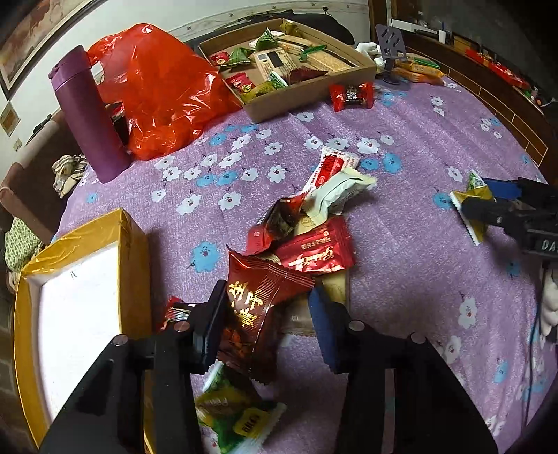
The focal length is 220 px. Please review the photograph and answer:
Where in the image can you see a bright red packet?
(314,251)

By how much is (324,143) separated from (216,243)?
5.84 inches

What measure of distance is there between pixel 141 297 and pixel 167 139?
20.3cm

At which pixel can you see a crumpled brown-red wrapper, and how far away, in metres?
[279,224], 0.142 metres

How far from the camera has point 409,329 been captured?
0.108 meters

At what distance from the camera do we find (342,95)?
0.227 metres

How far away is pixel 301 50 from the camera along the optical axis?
0.268m

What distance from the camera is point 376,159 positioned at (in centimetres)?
18.8

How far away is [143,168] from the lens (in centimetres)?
24.6

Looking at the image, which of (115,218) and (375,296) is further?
(115,218)

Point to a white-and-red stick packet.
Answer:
(331, 168)

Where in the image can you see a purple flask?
(87, 112)

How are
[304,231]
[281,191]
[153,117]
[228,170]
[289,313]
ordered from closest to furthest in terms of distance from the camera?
[289,313] < [304,231] < [281,191] < [228,170] < [153,117]

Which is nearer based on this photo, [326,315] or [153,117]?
[326,315]

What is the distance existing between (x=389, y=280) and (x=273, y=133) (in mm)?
193

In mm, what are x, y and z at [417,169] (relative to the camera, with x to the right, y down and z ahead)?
(151, -60, 174)

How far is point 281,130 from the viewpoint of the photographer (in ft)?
0.756

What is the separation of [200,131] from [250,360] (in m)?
0.272

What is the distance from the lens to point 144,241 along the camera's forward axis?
0.570 feet

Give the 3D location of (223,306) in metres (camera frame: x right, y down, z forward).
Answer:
(-0.022, 0.037, 0.098)

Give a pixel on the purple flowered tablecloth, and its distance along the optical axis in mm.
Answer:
[401, 244], 140 mm

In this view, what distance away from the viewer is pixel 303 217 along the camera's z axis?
0.152m

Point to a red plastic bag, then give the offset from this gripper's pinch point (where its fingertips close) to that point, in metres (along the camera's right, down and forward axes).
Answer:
(164,91), offset (-0.137, -0.217, 0.086)
